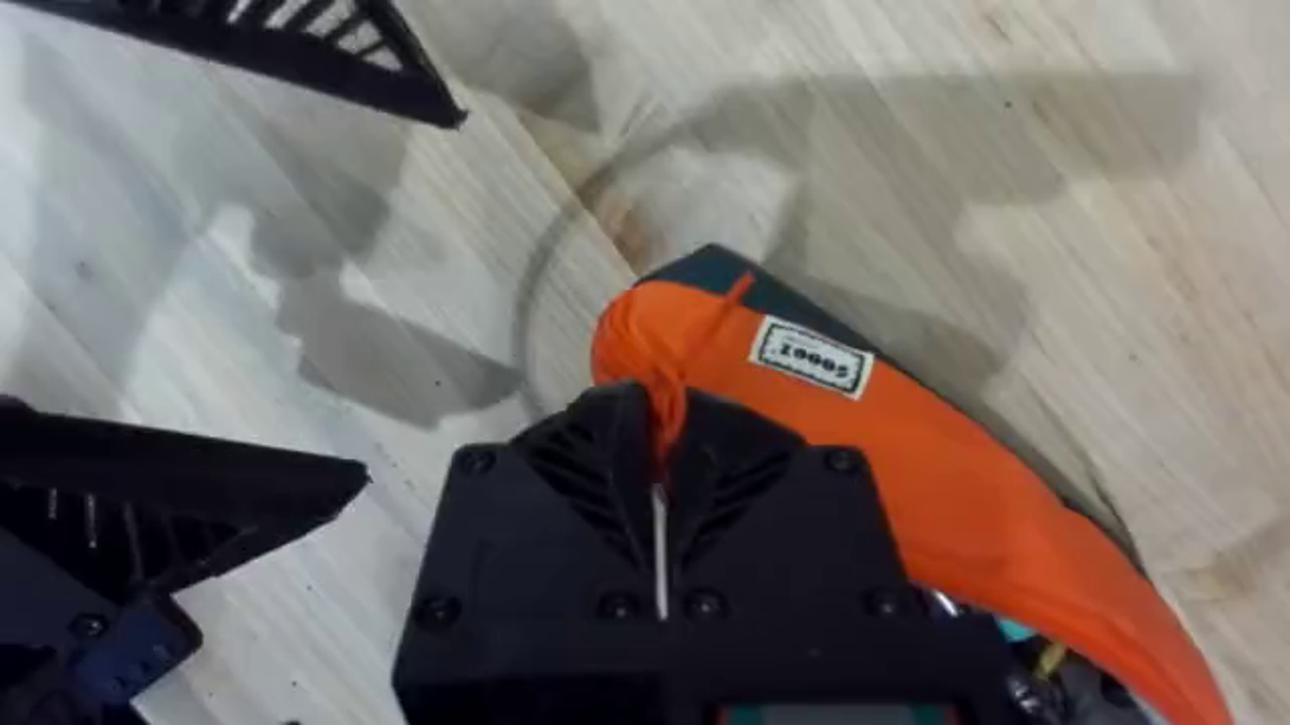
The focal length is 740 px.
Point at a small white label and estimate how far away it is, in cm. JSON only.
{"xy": [795, 351], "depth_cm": 23.3}
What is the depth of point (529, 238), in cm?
28.3
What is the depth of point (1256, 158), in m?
0.233
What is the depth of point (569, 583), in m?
0.114
